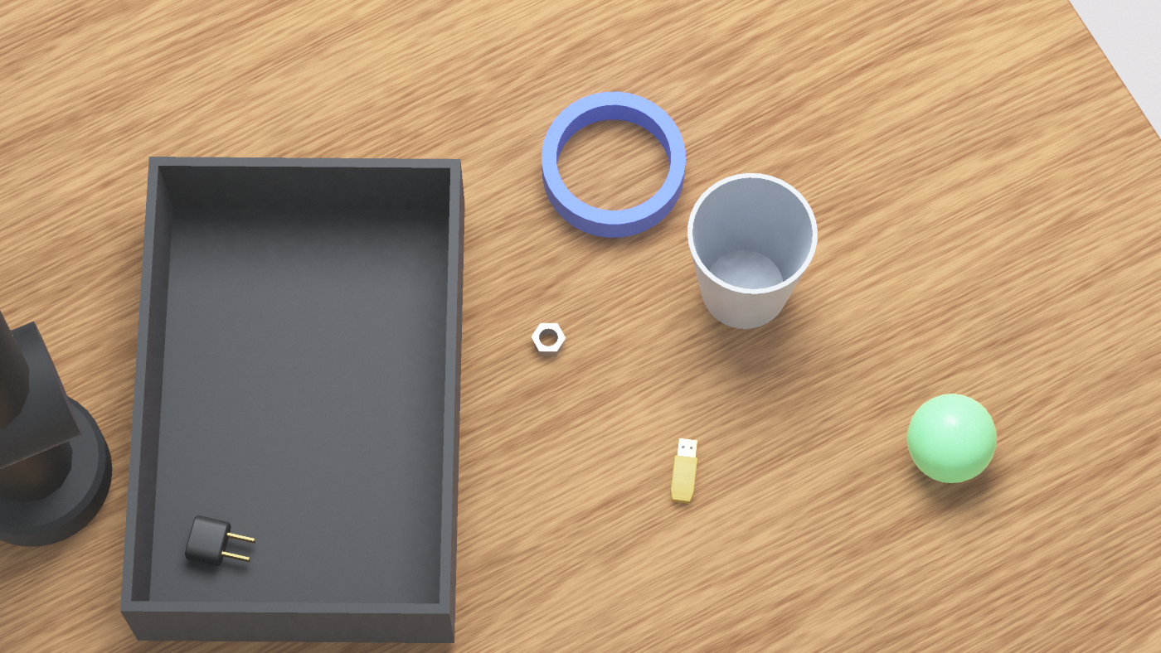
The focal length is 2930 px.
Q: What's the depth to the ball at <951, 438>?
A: 1.84 metres.
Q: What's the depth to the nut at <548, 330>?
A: 1.91 metres.
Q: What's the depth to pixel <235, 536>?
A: 1.86 metres.
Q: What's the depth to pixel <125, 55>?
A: 1.99 metres.
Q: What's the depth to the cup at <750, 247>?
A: 1.93 metres.
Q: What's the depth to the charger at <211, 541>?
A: 1.85 metres.
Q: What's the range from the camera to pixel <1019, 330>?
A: 1.92 metres.
